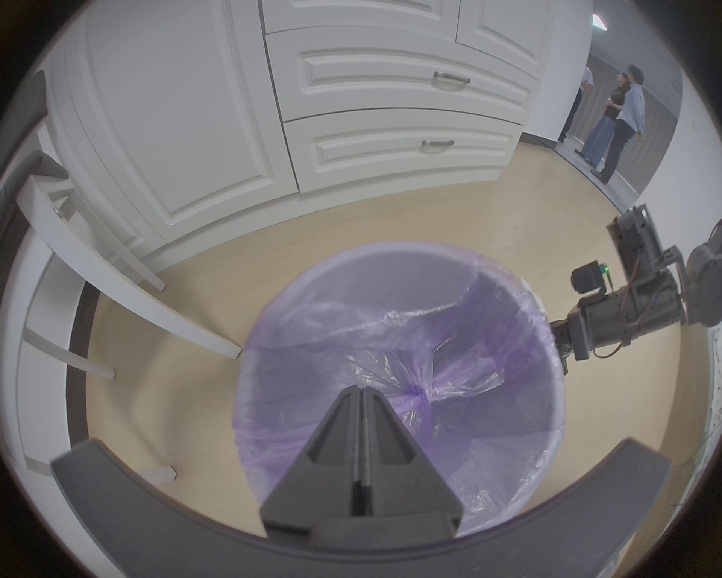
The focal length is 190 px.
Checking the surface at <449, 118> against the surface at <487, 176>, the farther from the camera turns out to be the surface at <487, 176>.
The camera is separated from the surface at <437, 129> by 40.9 cm.
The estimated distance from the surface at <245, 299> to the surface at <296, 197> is 29.1 cm.
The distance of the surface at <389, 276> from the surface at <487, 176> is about 79.3 cm.
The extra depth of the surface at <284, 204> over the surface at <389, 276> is 31.8 cm.
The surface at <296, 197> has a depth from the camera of 47.7 cm.
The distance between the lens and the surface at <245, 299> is 40.8 cm.
